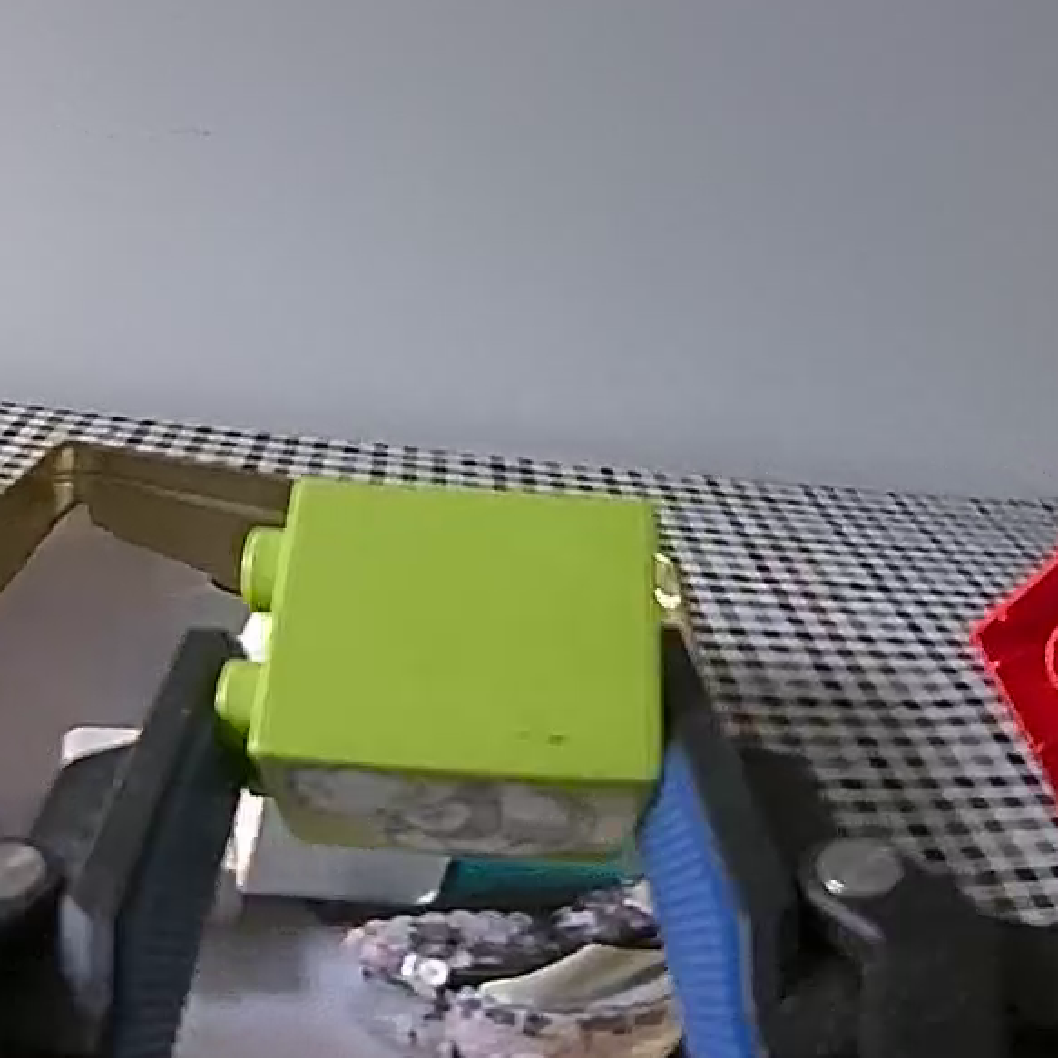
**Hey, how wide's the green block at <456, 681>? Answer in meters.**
Approximately 0.04 m

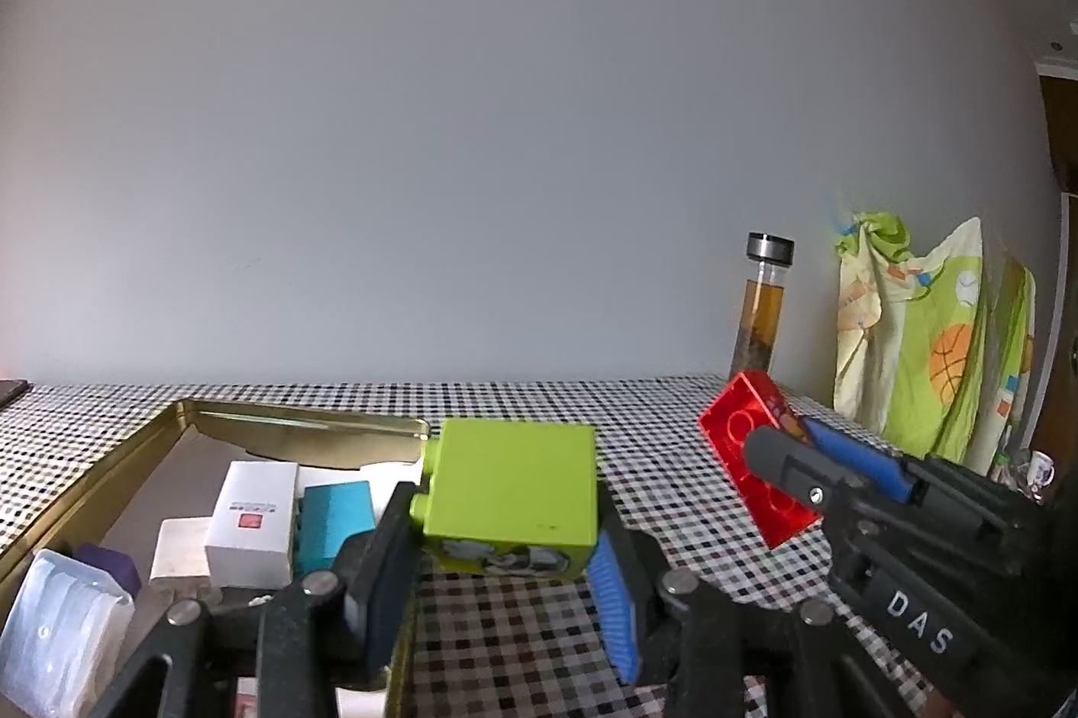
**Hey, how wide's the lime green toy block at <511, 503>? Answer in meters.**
Approximately 0.04 m

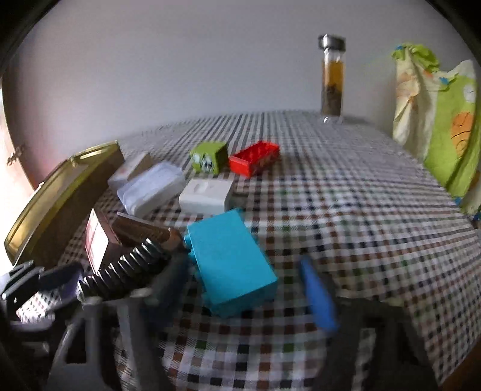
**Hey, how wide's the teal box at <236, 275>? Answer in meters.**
Approximately 0.04 m

